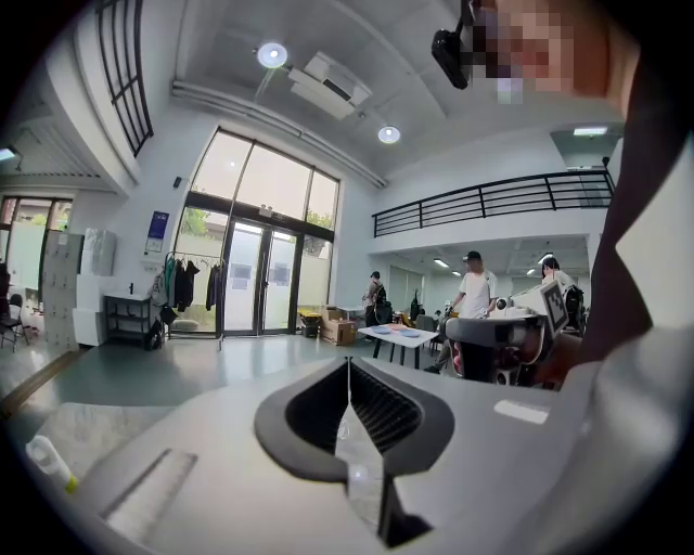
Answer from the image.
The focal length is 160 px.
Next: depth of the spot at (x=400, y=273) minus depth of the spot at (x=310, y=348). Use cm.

314 centimetres

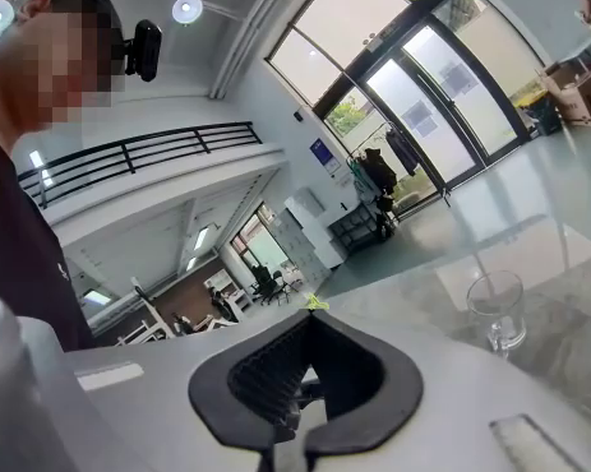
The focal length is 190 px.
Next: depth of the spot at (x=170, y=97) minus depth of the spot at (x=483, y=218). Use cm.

154 centimetres

